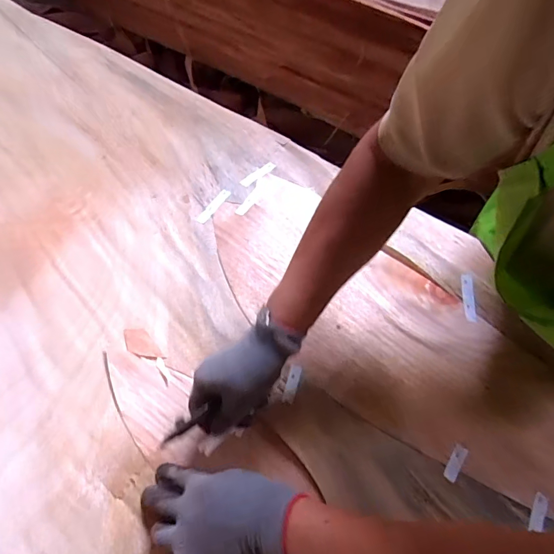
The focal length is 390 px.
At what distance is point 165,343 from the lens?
1.626 ft

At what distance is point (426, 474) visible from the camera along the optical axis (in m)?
0.43

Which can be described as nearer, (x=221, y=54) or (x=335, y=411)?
(x=335, y=411)

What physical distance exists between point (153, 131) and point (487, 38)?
1.762 ft

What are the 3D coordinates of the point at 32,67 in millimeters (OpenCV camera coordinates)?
(-447, -383, 722)

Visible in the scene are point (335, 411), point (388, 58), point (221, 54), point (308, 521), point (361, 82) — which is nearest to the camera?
point (308, 521)

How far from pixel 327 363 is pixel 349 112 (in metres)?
0.98

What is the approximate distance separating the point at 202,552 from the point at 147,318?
26.7 cm

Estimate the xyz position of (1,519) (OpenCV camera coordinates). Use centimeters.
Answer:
(-29.2, 25.7, 41.9)

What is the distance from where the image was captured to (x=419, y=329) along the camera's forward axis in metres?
0.49

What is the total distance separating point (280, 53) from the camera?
1184 millimetres

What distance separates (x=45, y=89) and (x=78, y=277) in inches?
15.29

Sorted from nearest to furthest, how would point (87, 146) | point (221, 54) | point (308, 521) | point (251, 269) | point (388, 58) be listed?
point (308, 521), point (251, 269), point (87, 146), point (388, 58), point (221, 54)

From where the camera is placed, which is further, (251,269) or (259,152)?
(259,152)

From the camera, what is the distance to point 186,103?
698 millimetres

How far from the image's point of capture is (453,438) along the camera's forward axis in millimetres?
446

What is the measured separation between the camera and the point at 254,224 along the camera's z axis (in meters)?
0.56

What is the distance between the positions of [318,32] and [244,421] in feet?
3.30

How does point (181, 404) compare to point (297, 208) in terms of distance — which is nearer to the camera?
point (181, 404)

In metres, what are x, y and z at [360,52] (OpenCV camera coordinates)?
(0.217, -0.581, 1.021)

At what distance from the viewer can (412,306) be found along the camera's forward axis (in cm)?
50.5

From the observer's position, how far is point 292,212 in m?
0.57

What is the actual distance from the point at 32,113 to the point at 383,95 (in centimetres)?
87.1
